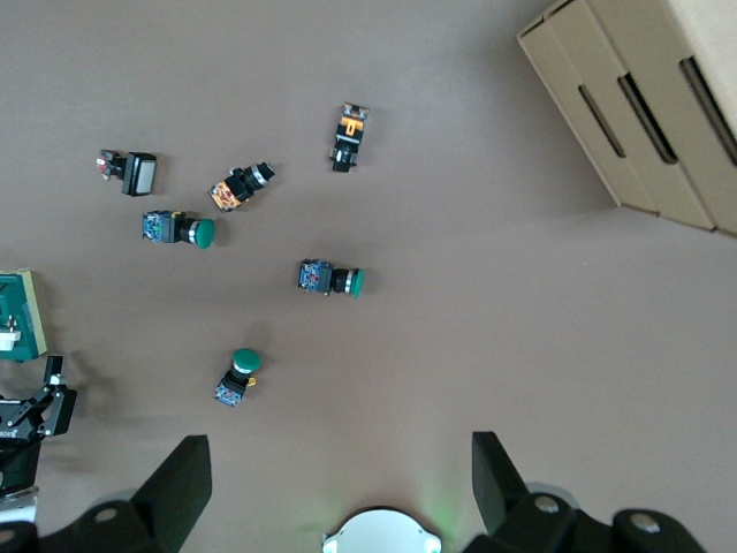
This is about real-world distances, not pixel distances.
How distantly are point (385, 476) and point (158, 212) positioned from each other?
19.53 inches

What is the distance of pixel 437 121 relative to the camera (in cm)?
52.4

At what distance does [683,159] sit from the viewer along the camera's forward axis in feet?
1.18

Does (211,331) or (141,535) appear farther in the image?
(211,331)

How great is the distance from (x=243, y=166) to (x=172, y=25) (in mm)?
169

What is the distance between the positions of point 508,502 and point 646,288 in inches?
22.65

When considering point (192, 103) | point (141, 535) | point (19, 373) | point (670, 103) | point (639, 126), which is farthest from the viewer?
point (19, 373)

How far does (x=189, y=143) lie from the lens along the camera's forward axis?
1.754 feet

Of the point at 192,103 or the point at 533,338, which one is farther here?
the point at 533,338

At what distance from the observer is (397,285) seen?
1.927ft

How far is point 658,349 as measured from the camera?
2.001 feet

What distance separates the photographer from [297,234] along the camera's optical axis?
1.863 feet

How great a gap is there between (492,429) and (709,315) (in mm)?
332

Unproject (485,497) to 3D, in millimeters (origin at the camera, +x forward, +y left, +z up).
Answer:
(133, -34, -66)

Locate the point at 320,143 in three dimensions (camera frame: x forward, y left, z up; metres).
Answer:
(0.533, 0.061, 0.162)

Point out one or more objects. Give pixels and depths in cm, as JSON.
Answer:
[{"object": "load switch", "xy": [22, 313], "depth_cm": 57.7}]

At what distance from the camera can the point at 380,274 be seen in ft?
1.91

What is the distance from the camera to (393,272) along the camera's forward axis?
58.2cm
